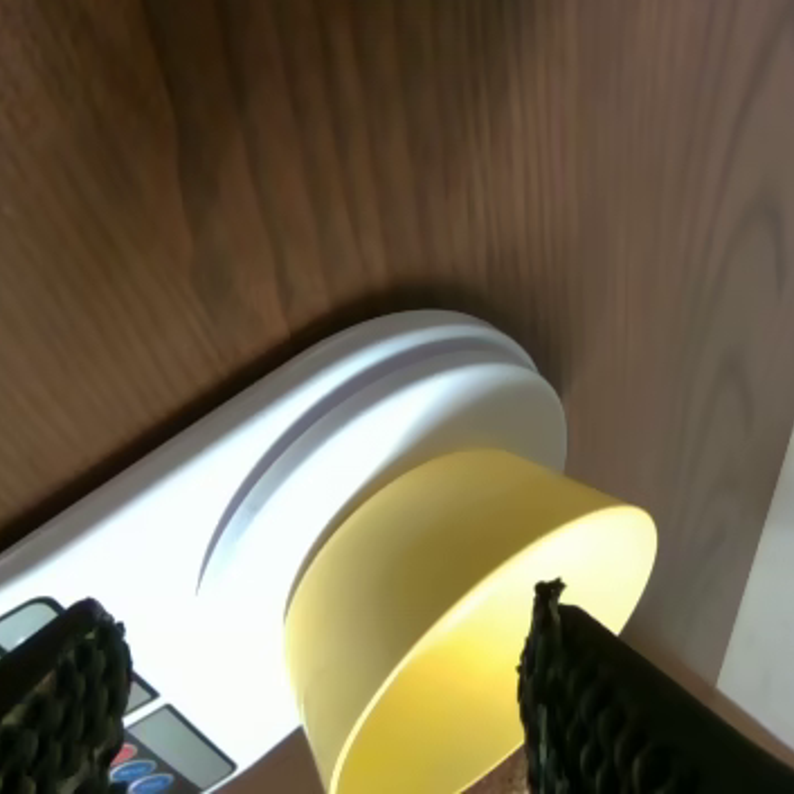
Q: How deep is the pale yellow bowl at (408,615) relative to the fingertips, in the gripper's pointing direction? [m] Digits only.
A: 0.057
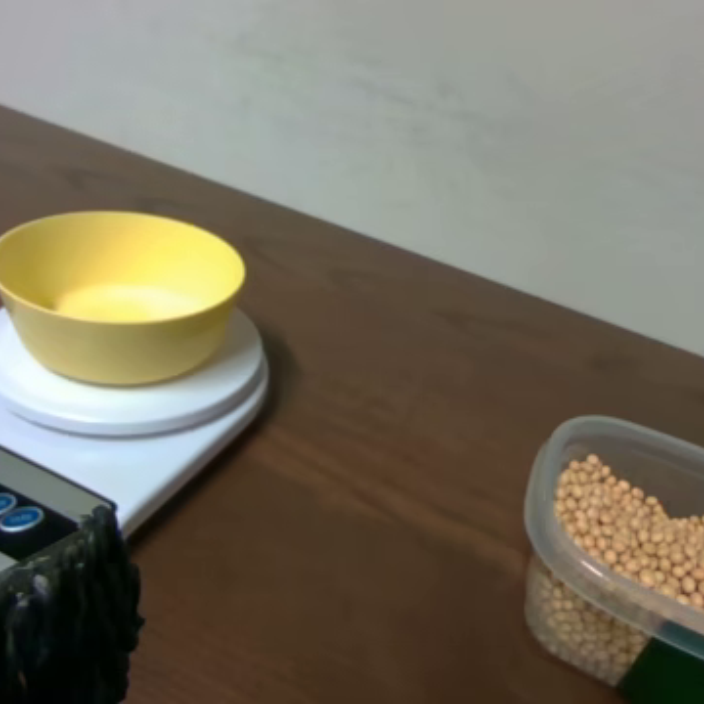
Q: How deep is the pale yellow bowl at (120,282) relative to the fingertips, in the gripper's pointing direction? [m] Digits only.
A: 0.267
